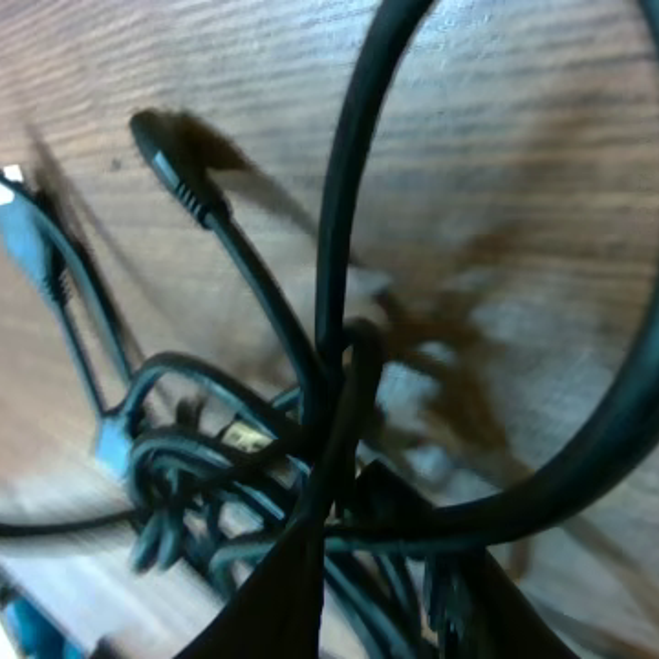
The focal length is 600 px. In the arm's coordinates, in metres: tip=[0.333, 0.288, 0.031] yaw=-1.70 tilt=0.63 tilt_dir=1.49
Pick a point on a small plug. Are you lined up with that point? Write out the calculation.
Small plug: pixel (178, 167)
Going straight down, the gripper lands at: (501, 422)
Offset right in the picture ~ -0.084 m
Offset up in the picture ~ 0.044 m
Picture right, in the arm's axes = (cos(yaw), sin(yaw)) = (cos(-1.70), sin(-1.70)) = (-0.129, -0.992)
Picture up, in the arm's axes = (-sin(yaw), cos(yaw)) = (0.992, -0.129)
Move = offset right * picture right + offset up * picture up = -0.084 * (-0.129, -0.992) + 0.044 * (0.992, -0.129) = (0.054, 0.078) m
Goal = tip + move = (0.333, 0.288) + (0.054, 0.078) = (0.387, 0.366) m
Length of the move = sqrt(0.054**2 + 0.078**2) = 0.095 m
Lined up (within 0.02 m)? 0.095 >= 0.02, so no
